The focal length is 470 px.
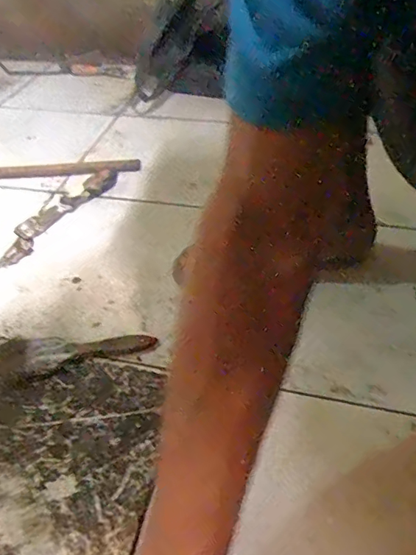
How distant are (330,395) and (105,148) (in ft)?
2.00

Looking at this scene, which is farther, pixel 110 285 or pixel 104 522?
pixel 110 285

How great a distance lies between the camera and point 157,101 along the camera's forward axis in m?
1.00

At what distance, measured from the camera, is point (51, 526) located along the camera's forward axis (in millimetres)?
412

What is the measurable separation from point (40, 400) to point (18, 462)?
2.50 inches

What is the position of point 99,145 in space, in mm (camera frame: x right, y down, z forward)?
(-208, -254, 878)

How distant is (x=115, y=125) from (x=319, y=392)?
681 mm

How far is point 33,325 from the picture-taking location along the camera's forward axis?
22.35 inches

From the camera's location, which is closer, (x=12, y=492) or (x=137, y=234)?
(x=12, y=492)

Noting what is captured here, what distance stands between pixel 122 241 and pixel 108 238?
2.7 centimetres

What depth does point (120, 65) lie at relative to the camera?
4.010 feet

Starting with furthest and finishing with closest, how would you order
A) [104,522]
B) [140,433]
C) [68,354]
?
[68,354], [140,433], [104,522]

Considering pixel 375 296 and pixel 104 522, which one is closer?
pixel 104 522

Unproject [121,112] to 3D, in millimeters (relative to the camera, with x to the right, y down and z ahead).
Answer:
(-187, -358, 991)

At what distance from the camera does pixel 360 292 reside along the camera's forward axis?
59.6 centimetres

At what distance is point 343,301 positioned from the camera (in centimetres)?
59.2

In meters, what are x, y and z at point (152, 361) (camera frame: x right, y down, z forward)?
(-0.062, 0.091, 0.528)

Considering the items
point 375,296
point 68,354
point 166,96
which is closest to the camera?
point 68,354

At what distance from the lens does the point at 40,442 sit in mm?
463

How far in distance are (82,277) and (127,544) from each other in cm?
32.7

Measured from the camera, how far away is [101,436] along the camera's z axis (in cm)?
46.8

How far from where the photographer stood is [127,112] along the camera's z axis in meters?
0.99

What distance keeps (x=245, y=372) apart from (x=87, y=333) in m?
0.19
